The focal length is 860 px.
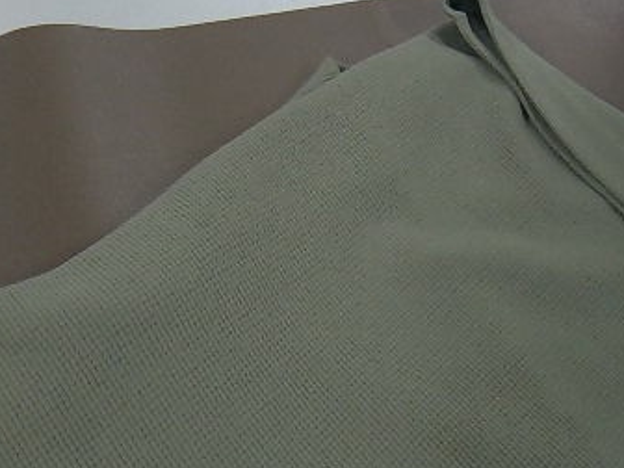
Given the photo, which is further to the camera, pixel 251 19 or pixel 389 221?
pixel 251 19

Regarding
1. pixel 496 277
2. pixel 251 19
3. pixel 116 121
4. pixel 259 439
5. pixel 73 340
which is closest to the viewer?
pixel 259 439

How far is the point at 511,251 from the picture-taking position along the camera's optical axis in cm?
35.0

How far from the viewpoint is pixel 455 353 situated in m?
0.32

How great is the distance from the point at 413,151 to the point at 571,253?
82 millimetres

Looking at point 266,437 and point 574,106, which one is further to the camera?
point 574,106

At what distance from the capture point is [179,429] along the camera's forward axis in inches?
11.90

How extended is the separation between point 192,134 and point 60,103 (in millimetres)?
58

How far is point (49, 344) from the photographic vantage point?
31.8 centimetres

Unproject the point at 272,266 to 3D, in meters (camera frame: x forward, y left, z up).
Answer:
(0.342, 0.015, -0.013)

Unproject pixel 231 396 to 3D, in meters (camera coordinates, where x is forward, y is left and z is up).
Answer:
(0.309, 0.029, -0.058)

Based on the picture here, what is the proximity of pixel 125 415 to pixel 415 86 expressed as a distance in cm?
19.8

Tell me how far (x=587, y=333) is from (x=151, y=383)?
16.6cm

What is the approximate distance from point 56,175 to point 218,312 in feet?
0.31

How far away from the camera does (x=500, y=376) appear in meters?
0.32

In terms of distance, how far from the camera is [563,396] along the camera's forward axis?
12.26 inches

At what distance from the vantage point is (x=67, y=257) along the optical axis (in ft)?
1.13

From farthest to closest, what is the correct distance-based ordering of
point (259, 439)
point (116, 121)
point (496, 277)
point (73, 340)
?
point (116, 121), point (496, 277), point (73, 340), point (259, 439)

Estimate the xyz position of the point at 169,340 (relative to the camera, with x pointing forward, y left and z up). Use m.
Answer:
(0.322, 0.052, -0.039)

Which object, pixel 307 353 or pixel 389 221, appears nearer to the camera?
pixel 307 353

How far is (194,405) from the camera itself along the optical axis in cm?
30.7

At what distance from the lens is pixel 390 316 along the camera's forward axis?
13.00 inches

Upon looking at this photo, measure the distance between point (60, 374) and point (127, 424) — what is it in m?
0.03
